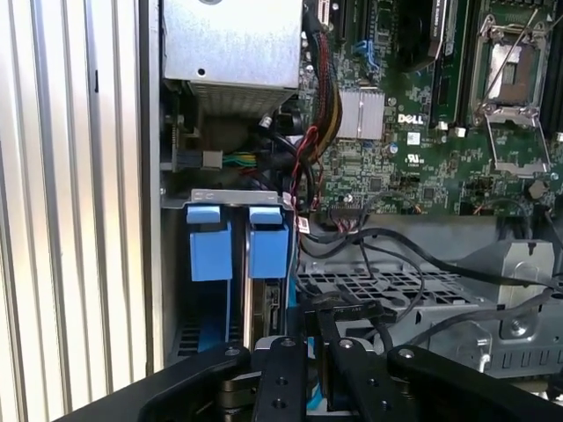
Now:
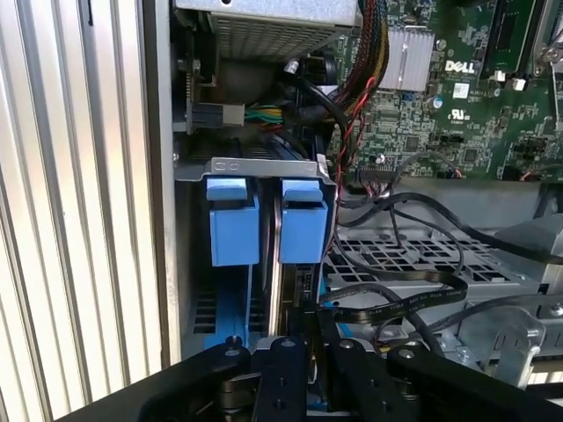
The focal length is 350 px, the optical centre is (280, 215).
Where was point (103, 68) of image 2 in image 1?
[104, 126]
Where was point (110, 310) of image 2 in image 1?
[100, 347]
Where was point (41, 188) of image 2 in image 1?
[43, 230]
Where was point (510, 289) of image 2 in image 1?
[470, 310]
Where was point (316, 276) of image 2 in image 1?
[283, 291]
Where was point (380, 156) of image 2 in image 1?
[348, 195]
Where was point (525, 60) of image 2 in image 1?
[464, 112]
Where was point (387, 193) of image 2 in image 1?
[357, 229]
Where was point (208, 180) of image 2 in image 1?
[189, 208]
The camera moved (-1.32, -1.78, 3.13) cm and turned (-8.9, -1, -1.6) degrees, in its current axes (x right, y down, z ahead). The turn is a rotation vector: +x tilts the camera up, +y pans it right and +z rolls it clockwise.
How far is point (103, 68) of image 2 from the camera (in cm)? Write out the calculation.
Match in image 1: (104, 126)
Lens distortion: small
With the camera's turn undone = (104, 126) rotated by (8.9, 1, 1.6) degrees = (106, 61)
Parallax in y = 61 − 68 = -7 px, too small to triangulate
Estimated depth ≈ 25.8 cm
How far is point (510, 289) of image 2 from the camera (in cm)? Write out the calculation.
Match in image 1: (470, 310)
Lens distortion: small
With the camera's turn undone = (470, 310) rotated by (8.9, 1, 1.6) degrees = (470, 259)
Parallax in x = 470 − 510 = -40 px
Pixels from centre = 470 − 280 = 190 px
Depth = (focal length × move right − pixels from centre × move ahead) / parallax = (350 × (-1.32) − 190 × 3.13) / (-40) = (-462 − 594.7) / (-40) = -1056.7 / (-40) = 26.4 cm
